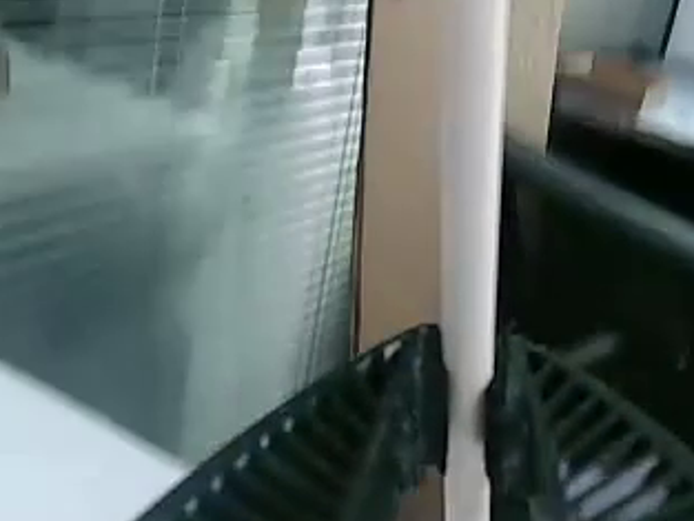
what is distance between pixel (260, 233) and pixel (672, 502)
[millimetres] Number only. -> 1021
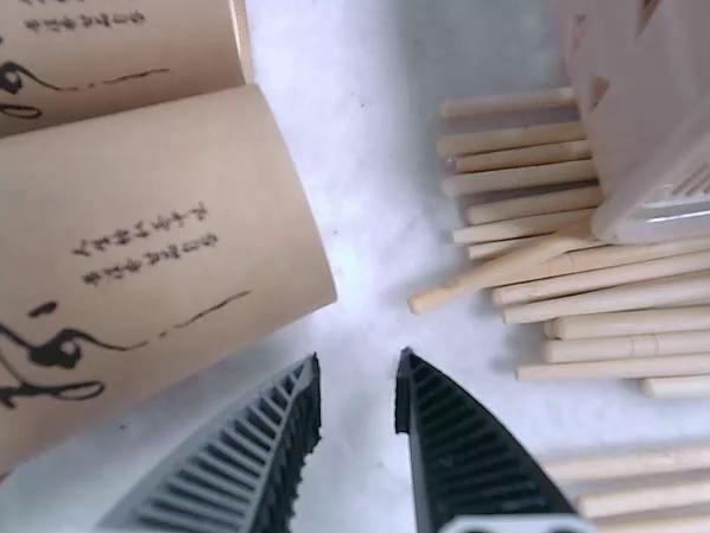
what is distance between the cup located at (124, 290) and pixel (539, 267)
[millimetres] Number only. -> 106
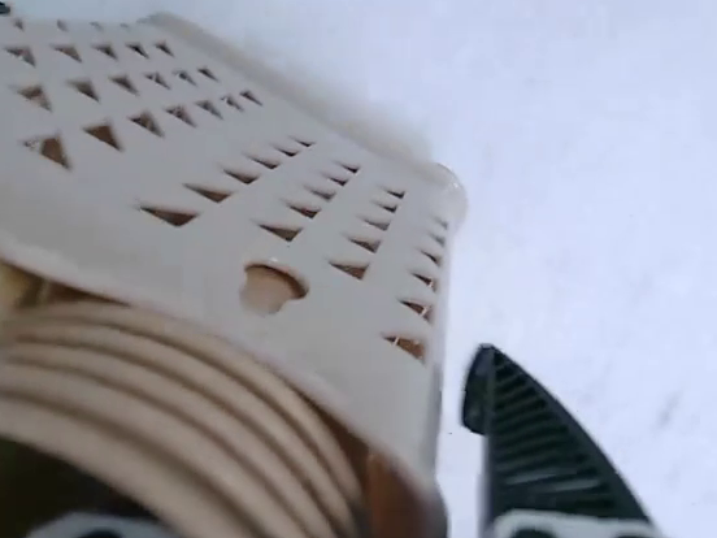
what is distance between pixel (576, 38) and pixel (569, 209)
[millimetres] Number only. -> 70
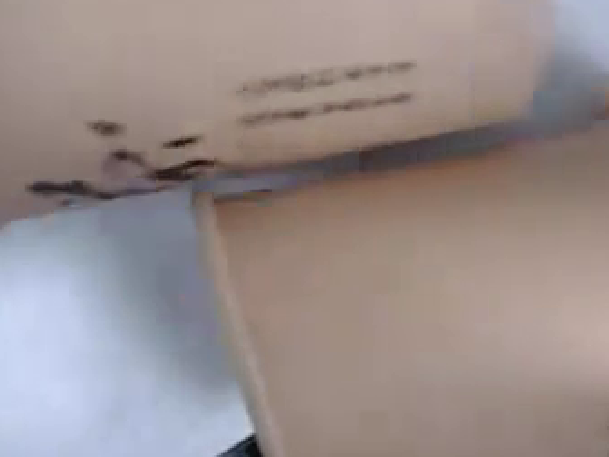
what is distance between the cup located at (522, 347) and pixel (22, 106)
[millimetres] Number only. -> 73
